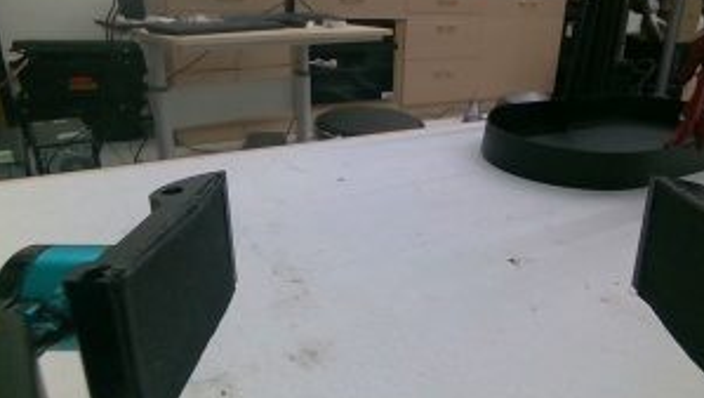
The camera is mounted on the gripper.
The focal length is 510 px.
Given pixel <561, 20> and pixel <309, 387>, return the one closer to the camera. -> pixel <309, 387>
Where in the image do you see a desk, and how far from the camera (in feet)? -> <250, 36>, 4.7 ft
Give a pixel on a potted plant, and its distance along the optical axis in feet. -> no potted plant in this image
